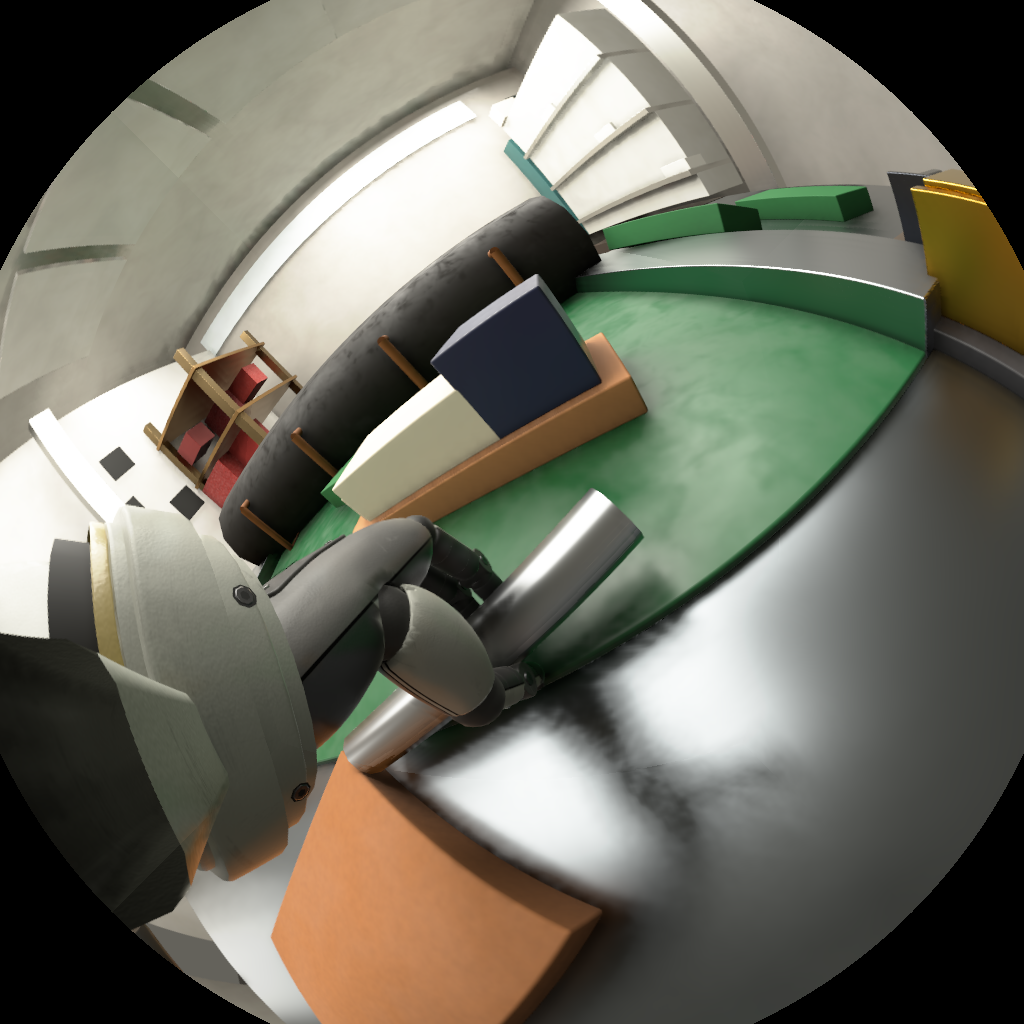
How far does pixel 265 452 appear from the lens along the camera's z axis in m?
0.63

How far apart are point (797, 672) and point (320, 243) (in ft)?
11.08

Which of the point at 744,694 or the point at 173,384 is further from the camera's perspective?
the point at 173,384

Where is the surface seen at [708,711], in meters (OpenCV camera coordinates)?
(0.068, 0.070, 0.091)

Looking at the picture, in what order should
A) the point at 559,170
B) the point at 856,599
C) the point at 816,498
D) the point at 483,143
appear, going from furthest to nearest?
the point at 483,143, the point at 559,170, the point at 816,498, the point at 856,599

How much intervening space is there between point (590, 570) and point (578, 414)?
129 millimetres

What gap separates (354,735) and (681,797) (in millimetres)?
151

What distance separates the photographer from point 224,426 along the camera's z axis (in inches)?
70.09

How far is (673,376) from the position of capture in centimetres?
21.2

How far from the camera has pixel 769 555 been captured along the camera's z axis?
0.11 metres

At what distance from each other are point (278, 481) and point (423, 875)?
767 millimetres

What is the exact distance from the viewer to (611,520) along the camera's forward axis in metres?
0.11

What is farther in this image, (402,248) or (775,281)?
(402,248)

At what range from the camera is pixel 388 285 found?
2267 millimetres

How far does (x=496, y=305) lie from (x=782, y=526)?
0.22 metres

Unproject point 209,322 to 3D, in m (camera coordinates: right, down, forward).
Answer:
(-2.835, -1.776, 1.935)

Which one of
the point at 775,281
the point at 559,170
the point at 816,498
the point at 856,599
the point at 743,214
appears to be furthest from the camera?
the point at 559,170

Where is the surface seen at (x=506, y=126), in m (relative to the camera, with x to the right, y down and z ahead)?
(-0.041, -2.850, 1.345)

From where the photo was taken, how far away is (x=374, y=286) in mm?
2243

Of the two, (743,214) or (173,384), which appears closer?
(743,214)

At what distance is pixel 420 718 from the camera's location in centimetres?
12.3

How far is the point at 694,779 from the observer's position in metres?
0.08

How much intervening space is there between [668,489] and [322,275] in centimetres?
321.4
